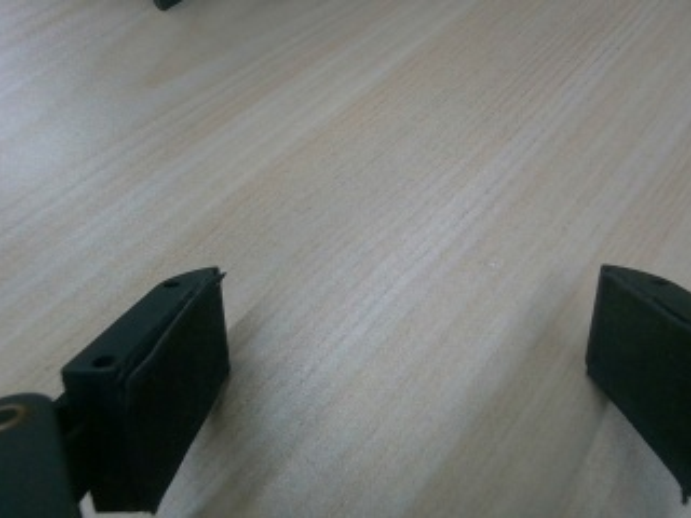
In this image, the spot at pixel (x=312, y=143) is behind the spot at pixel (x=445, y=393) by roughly 3.6 cm.
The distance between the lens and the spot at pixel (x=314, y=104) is 14.4 cm.
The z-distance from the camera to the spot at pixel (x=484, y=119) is 13.9 cm.
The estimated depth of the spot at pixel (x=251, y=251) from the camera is 11.9 cm.
